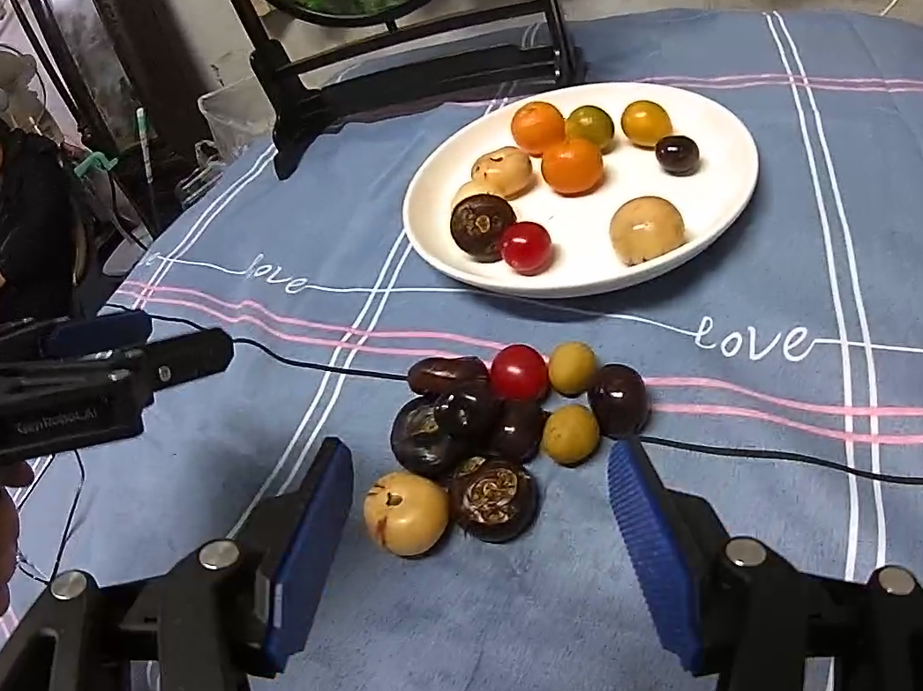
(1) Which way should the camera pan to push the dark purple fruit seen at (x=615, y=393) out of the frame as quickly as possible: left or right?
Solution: left
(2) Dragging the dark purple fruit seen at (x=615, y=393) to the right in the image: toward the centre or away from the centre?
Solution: away from the centre
